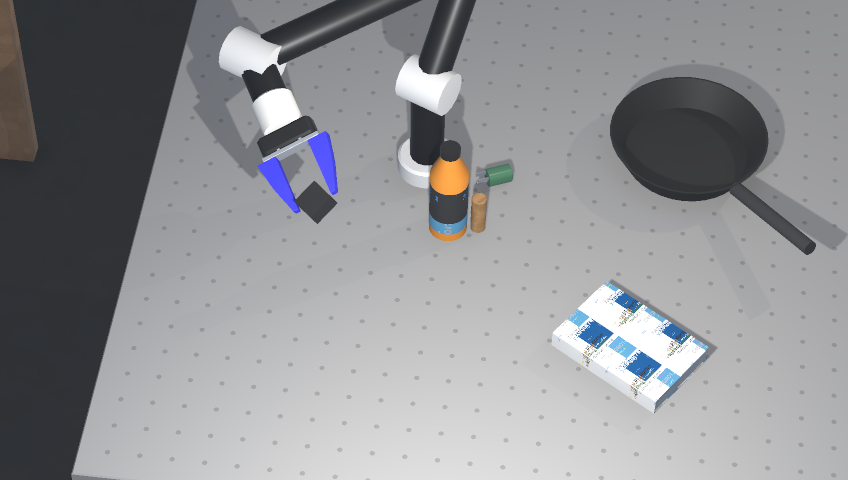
Quick one: depth of the surface at (654, 314)? About 322 cm.
Is the book located at (630, 346) less than 200 cm out from the lens? Answer yes or no. No.
I'd like the distance from the camera to the block located at (315, 202). About 309 cm.
From the camera, how far is the plug located at (496, 175)? About 339 cm.
depth from camera for the cylinder located at (478, 212) About 331 cm.
How much distance lies between the surface at (433, 165) and the block located at (315, 202), point to point? About 24 cm.
Roughly how far is the book located at (630, 346) from the cylinder located at (478, 212) in the actual scene? About 31 cm.
Give me the range from the camera to the surface at (451, 114). About 350 cm.
